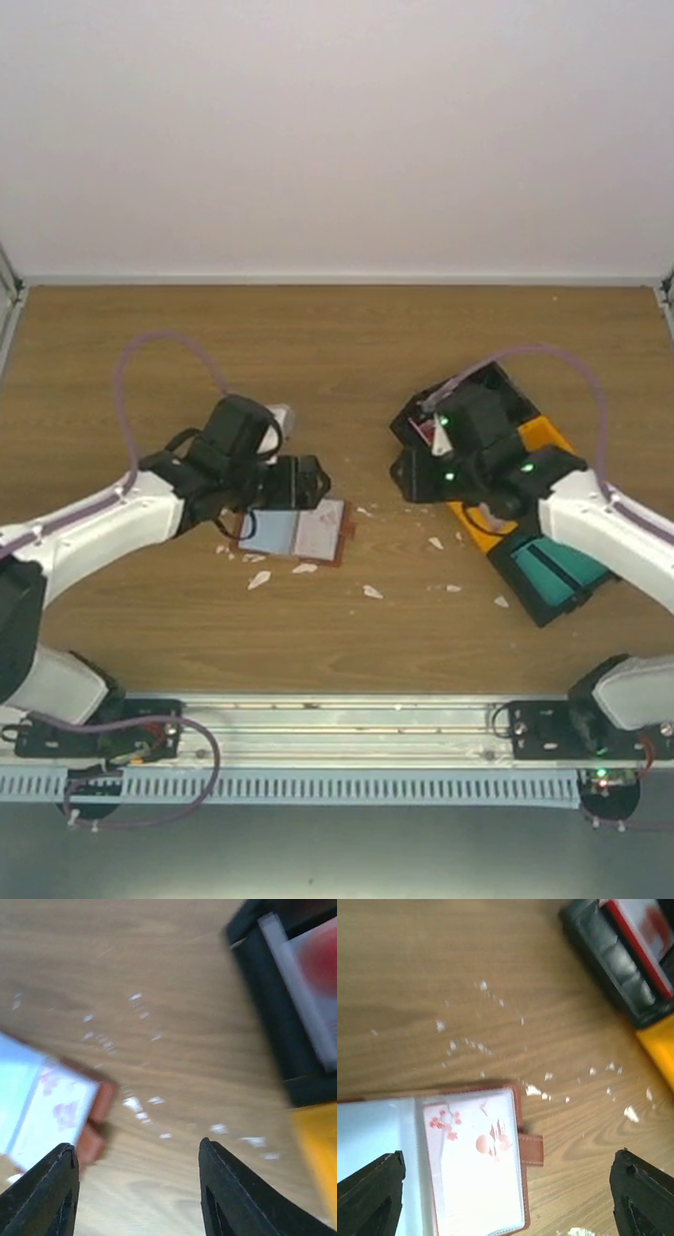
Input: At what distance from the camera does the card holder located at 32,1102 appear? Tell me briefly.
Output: From the lens, the card holder located at 32,1102 is about 9.8in away.
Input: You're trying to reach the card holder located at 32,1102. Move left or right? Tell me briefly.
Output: Horizontally, the card holder located at 32,1102 is offset from the gripper to the left.
